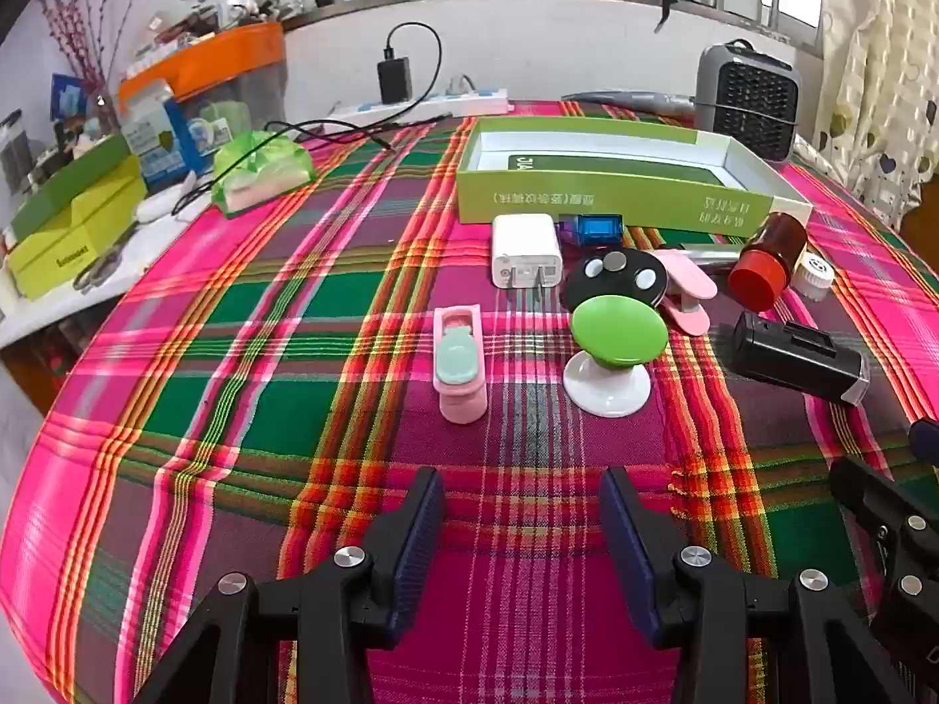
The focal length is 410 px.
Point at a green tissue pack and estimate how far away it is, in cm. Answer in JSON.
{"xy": [256, 170], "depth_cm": 26.5}
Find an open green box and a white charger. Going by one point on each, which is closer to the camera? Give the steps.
Open green box: pixel (607, 200), depth ≈ 22.3 cm
White charger: pixel (524, 250), depth ≈ 18.3 cm
Compare the depths: 18.3 < 22.3
Answer: white charger
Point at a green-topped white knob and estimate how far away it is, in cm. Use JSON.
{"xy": [614, 333], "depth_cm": 13.0}
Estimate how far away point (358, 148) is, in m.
0.381
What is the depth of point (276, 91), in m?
0.491
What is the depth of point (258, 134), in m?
0.317
